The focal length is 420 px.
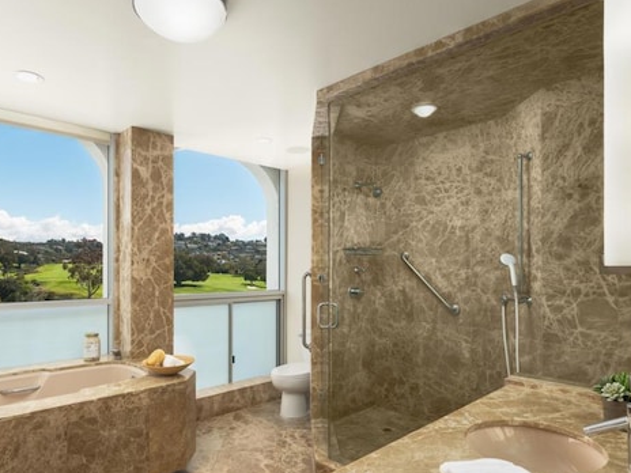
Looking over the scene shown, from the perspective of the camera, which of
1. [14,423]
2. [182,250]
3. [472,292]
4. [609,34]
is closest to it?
[609,34]

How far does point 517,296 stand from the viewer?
2796mm

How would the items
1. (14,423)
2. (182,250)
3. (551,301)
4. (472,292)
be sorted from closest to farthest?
(14,423)
(551,301)
(472,292)
(182,250)

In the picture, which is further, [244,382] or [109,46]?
[244,382]

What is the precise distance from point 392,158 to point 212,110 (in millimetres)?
1387

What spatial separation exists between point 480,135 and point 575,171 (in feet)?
2.36

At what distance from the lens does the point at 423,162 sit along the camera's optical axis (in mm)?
3273

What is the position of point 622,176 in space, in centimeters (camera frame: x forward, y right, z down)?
(96, 64, -12)

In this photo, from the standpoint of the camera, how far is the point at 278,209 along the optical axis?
466cm

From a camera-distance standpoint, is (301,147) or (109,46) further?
(301,147)

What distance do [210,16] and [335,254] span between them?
1844 millimetres

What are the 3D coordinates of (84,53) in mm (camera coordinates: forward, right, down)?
(2102, -1187, -933)

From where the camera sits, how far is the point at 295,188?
4653mm

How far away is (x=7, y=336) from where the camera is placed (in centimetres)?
275

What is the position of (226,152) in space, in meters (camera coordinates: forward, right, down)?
(4.00, -0.87, -0.79)

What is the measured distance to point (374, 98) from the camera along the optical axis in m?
2.63

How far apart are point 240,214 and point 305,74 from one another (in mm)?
2111

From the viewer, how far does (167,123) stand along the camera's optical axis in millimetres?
3152

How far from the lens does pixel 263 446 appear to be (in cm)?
299

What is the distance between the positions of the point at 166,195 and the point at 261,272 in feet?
4.94

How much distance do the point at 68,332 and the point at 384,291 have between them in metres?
2.54

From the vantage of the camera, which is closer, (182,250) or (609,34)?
(609,34)

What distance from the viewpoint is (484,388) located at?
9.56ft
